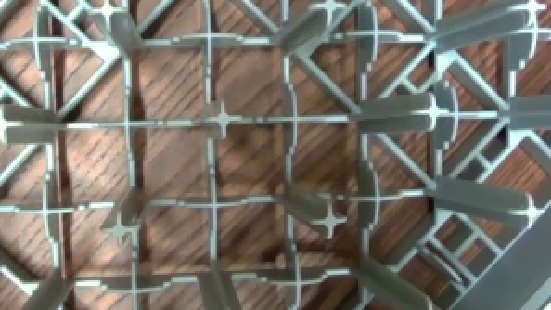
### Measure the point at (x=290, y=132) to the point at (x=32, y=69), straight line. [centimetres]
12.5

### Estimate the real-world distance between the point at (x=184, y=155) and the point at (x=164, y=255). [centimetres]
5.1

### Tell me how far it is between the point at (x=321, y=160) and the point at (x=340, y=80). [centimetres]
4.0

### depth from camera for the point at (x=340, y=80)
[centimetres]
30.1

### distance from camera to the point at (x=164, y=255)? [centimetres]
29.3

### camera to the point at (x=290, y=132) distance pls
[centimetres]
29.1

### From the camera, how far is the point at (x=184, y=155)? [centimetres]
29.2

